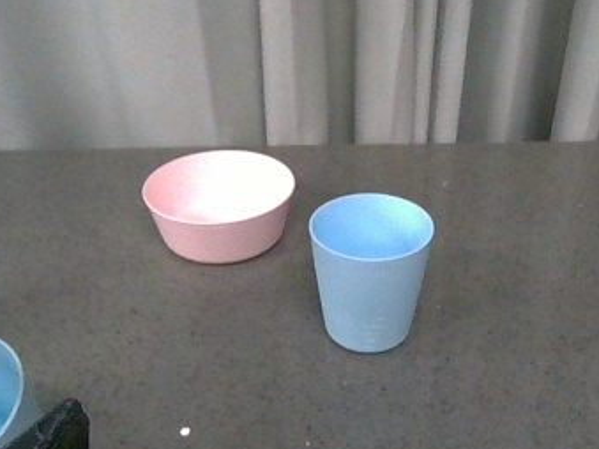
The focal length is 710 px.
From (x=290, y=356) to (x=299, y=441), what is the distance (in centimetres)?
7.2

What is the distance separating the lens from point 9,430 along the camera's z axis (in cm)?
29.7

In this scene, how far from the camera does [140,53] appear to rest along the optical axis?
69.4 cm

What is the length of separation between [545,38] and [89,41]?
449 millimetres

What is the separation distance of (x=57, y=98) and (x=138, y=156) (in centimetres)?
10.5

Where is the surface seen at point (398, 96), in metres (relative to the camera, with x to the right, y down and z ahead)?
(0.097, -0.125, 0.694)

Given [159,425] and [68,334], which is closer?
[159,425]

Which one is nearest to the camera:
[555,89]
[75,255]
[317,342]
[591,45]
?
[317,342]

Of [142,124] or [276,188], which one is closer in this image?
[276,188]

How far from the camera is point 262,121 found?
73.7 centimetres

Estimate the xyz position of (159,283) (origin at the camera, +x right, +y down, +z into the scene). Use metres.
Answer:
(-0.104, 0.045, 0.528)

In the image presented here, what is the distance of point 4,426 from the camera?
29.8cm

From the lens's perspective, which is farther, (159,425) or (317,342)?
(317,342)

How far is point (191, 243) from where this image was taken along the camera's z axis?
1.755ft

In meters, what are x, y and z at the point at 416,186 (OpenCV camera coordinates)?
(0.108, -0.035, 0.653)

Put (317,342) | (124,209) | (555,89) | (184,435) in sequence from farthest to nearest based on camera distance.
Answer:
(555,89)
(124,209)
(317,342)
(184,435)

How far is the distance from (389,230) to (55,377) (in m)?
0.234

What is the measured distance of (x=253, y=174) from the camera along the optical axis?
60.7 centimetres

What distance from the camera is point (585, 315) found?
483mm

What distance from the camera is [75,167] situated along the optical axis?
2.305 feet

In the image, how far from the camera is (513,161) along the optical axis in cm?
69.8

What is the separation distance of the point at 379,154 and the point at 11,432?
49.0 cm

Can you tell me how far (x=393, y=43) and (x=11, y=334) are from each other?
41.6 cm
